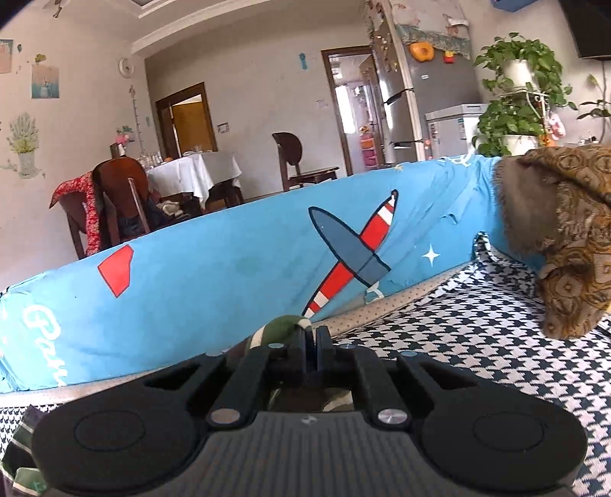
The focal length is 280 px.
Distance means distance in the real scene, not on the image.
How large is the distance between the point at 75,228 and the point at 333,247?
1.822 metres

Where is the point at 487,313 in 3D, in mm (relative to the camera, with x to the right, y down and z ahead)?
(217, 57, 293)

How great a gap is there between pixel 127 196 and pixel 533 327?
156.3 cm

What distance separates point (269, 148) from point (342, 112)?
1.193 metres

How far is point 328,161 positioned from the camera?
12.165 ft

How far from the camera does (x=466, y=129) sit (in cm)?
109.2

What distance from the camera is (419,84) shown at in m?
1.486

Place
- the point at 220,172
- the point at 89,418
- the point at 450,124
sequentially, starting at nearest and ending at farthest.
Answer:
1. the point at 89,418
2. the point at 450,124
3. the point at 220,172

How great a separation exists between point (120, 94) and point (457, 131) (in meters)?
2.926

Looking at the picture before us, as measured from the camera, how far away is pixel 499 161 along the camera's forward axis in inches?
13.15

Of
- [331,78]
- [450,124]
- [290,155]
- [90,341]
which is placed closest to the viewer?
[90,341]

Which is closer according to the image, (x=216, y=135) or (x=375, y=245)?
(x=375, y=245)

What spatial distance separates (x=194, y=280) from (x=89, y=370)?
8.79 inches

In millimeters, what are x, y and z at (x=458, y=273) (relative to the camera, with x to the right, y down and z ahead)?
(217, 11, 370)

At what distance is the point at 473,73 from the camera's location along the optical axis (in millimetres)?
1382

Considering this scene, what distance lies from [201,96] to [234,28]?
3.844ft

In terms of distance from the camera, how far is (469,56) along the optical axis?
1.325 metres

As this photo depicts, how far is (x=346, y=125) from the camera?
3787mm

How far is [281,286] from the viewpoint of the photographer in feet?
1.133

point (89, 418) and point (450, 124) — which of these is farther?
point (450, 124)

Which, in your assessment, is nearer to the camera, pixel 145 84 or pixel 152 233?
pixel 152 233

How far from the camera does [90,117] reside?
1610 mm

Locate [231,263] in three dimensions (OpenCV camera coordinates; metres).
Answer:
(-0.092, -0.003, 0.334)
